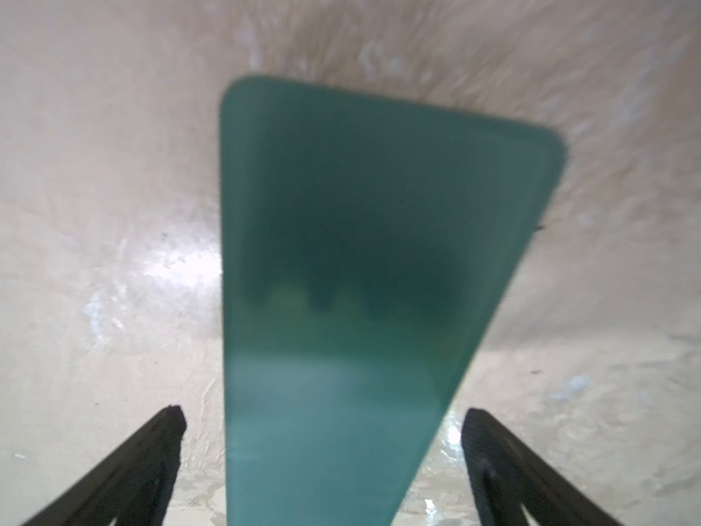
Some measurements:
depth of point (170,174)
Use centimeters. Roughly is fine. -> 8 cm
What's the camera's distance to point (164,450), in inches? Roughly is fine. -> 3 in
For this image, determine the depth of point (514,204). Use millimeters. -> 92 mm
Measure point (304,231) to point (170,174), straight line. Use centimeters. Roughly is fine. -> 4 cm
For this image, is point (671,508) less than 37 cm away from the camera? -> yes
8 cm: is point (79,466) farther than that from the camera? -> yes
